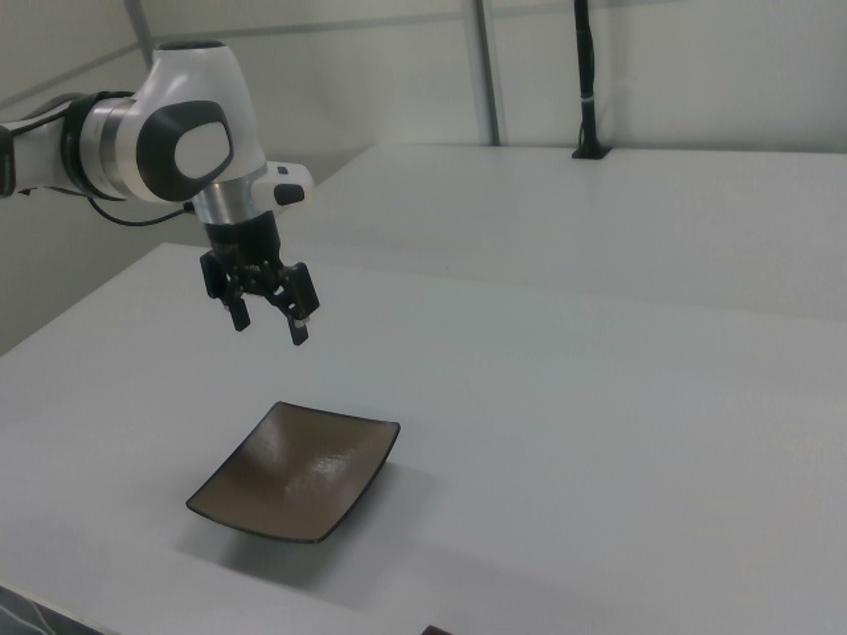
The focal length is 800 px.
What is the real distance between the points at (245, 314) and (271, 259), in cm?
12.5
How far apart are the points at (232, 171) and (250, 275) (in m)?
0.14
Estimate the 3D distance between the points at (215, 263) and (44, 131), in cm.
25.5
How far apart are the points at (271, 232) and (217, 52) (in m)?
0.20
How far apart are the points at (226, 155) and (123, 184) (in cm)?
10.1
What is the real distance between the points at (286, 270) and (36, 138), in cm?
28.0
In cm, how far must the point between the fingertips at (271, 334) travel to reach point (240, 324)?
4.5
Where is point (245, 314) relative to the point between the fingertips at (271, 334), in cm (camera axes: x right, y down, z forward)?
-3.6, -2.4, 1.8
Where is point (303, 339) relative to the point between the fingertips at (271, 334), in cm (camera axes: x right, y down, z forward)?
4.4, 0.6, -3.4
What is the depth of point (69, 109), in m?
0.77
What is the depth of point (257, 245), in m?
0.88
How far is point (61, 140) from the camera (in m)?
0.76
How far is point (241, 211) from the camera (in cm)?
84.8
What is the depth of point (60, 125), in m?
0.76
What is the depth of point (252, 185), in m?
0.84
